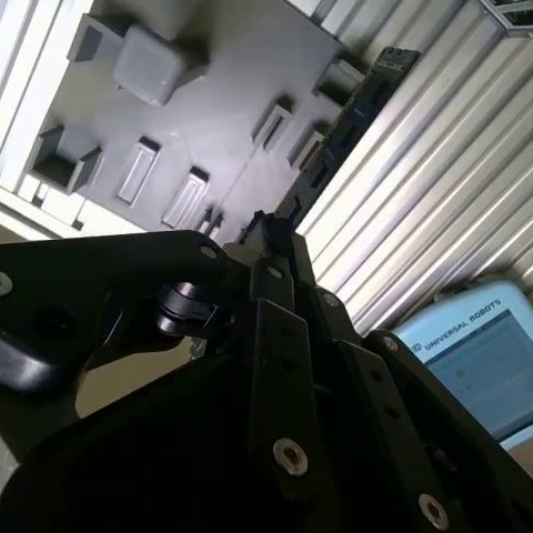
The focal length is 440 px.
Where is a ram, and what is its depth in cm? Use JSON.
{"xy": [337, 139], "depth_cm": 15.5}
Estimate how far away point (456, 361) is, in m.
0.430
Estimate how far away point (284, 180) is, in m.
0.374
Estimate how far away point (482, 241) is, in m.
0.407
